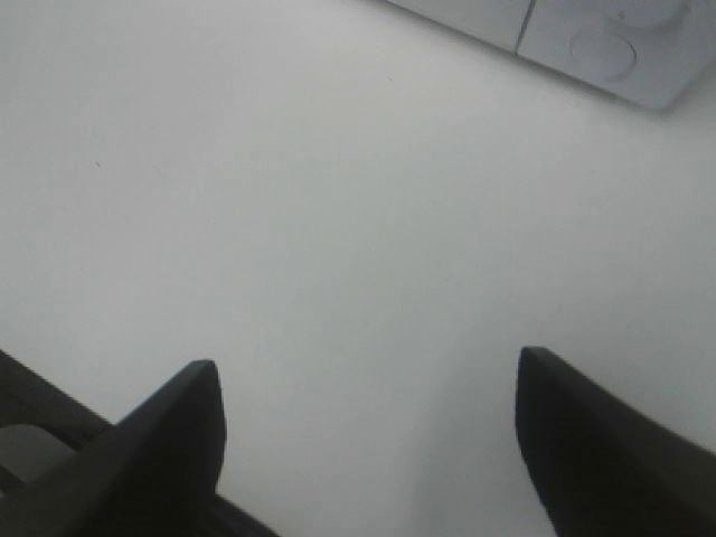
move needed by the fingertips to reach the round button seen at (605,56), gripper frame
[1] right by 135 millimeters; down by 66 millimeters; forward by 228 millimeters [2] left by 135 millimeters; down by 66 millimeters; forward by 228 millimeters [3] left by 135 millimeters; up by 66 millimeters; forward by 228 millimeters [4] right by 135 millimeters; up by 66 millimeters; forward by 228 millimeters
4
